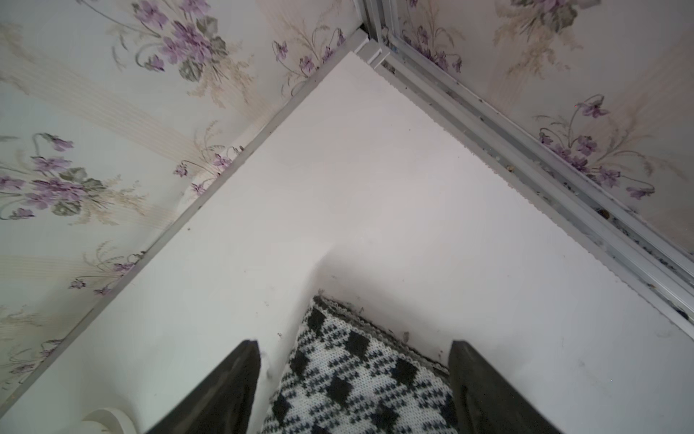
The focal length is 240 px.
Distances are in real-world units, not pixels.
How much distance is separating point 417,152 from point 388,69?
0.136 meters

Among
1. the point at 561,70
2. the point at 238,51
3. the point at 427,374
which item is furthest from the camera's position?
the point at 238,51

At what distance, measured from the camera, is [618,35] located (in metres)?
0.177

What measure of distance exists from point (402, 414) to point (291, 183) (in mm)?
259

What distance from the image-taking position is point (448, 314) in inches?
9.61

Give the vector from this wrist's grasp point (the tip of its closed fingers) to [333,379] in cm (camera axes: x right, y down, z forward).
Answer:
(-1.4, 8.5, 12.2)

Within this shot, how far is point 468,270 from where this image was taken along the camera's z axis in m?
0.247

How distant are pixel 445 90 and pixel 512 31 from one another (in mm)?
105

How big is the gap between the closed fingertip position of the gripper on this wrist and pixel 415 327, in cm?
17.8

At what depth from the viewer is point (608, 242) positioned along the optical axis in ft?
0.773

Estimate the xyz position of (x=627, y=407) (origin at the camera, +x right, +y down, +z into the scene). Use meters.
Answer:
(0.226, 0.145, 0.197)

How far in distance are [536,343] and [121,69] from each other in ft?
1.524

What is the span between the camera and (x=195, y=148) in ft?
1.112

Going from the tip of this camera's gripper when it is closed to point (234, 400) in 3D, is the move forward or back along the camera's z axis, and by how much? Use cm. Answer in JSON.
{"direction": "back", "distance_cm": 1.8}

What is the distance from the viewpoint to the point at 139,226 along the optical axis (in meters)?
0.364

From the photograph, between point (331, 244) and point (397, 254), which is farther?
point (331, 244)

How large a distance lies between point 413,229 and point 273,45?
280mm

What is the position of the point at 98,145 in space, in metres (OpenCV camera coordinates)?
(-0.279, -0.073, 0.269)

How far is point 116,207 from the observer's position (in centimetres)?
32.6

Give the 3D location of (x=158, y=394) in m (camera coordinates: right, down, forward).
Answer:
(-0.251, 0.218, 0.319)

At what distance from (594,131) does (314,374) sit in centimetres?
34.4

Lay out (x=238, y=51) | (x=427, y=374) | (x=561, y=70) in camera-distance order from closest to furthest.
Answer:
(x=427, y=374) → (x=561, y=70) → (x=238, y=51)

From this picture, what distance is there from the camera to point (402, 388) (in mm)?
205

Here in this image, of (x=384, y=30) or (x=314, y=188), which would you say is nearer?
(x=314, y=188)

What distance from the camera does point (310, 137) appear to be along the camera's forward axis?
1.080 feet

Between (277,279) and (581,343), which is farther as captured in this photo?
(277,279)

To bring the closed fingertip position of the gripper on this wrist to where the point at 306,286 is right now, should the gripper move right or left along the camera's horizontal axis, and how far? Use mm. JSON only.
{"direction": "left", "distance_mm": 51}
